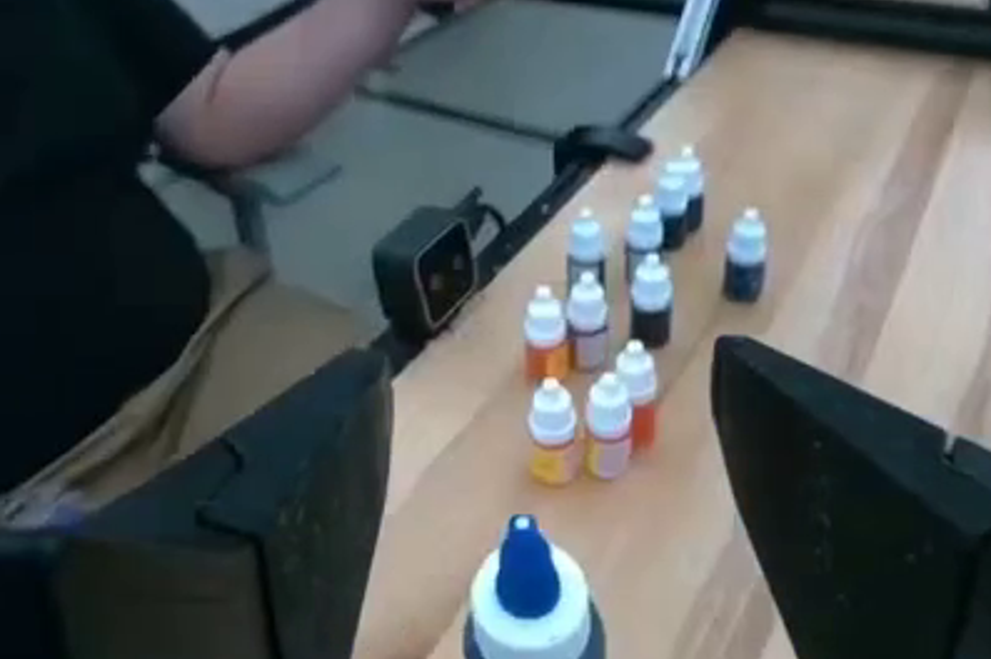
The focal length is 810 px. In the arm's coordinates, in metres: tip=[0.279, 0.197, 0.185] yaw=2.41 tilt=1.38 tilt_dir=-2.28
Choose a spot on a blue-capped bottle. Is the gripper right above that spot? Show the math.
Blue-capped bottle: pixel (525, 595)
Where the gripper would land: below the image
Error right in the image: about -0.010 m
Error up in the image: about 0.027 m
Image right, in the arm's axes = (cos(yaw), sin(yaw)) = (cos(2.41), sin(2.41)) = (-0.744, 0.668)
Image up, in the arm's axes = (-sin(yaw), cos(yaw)) = (-0.668, -0.744)
Move = error right * image right + error up * image up = -0.010 * (-0.744, 0.668) + 0.027 * (-0.668, -0.744) = (-0.011, -0.027) m
Target = tip + move = (0.279, 0.197) + (-0.011, -0.027) = (0.268, 0.170) m
Length of the move = sqrt((-0.011)^2 + (-0.027)^2) = 0.029 m
Lined up (within 0.02 m)? 0.029 >= 0.02, so no
